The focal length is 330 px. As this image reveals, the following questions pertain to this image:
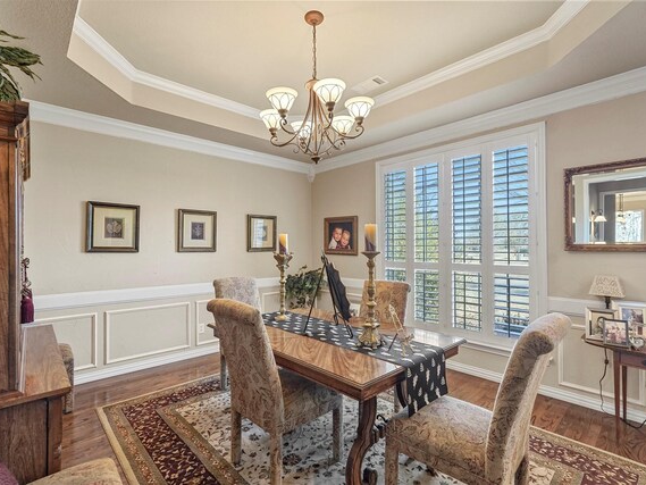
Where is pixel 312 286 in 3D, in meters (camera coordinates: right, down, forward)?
(-0.15, 0.64, 4.82)

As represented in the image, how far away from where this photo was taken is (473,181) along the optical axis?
3.51 m

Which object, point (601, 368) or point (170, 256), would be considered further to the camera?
point (170, 256)

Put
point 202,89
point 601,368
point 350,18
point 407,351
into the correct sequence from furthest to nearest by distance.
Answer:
point 202,89, point 601,368, point 350,18, point 407,351

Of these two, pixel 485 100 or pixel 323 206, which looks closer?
pixel 485 100

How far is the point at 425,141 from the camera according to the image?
390 centimetres

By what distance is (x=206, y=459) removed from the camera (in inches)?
82.5

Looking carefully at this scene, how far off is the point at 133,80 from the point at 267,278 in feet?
9.22

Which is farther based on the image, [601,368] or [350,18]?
[601,368]

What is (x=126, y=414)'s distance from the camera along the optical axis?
2.64m

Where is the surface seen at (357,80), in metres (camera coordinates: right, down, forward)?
(0.32, -1.54, 3.17)

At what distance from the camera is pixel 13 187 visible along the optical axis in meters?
1.05

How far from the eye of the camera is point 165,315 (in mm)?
3794

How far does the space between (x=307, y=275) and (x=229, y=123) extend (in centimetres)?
236

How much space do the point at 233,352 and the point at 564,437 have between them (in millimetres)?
2414

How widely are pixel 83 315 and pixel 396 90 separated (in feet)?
12.7

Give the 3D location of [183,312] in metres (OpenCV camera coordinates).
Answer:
(-1.66, 0.84, 3.94)

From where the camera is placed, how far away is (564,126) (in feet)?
9.69

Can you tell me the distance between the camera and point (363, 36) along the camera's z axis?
2520 millimetres

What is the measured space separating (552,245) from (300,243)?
3.27m

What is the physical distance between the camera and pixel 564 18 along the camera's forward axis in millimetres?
2290

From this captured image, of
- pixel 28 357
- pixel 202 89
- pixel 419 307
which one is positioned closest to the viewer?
pixel 28 357

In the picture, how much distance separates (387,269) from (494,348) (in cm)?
147
